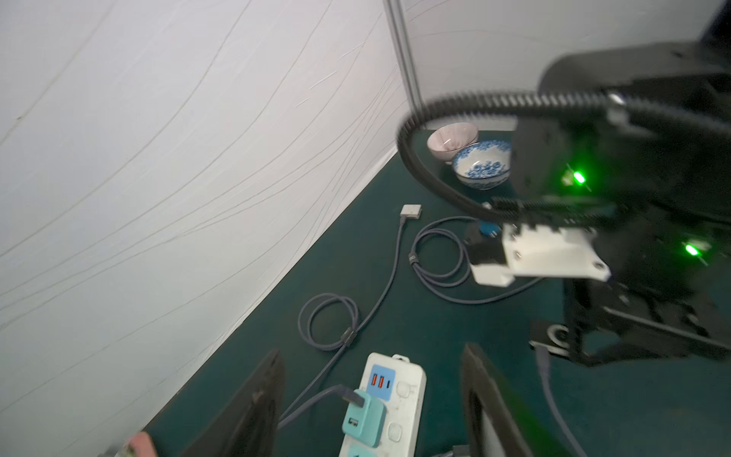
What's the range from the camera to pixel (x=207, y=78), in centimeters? 42.4 cm
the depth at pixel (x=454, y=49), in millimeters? 633 mm
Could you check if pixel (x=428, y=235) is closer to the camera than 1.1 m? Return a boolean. True
